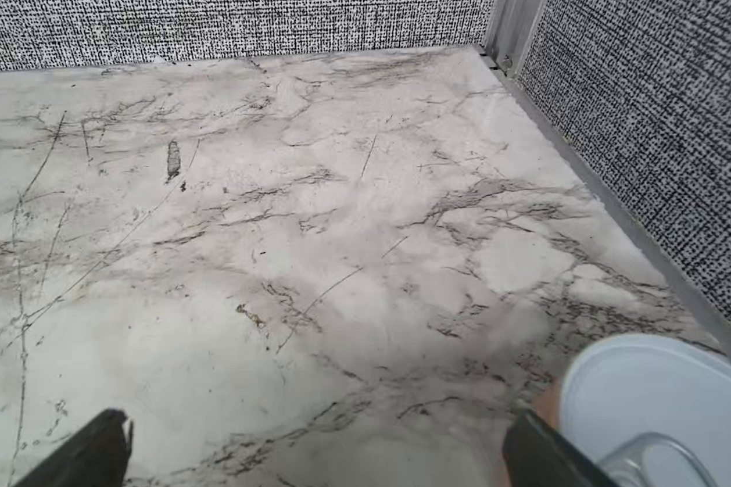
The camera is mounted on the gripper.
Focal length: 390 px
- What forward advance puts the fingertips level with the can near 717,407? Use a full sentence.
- Projected onto the approach axis, the distance from the fingertips to the can near 717,407 comes to 0.6 in.
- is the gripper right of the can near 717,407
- Nope
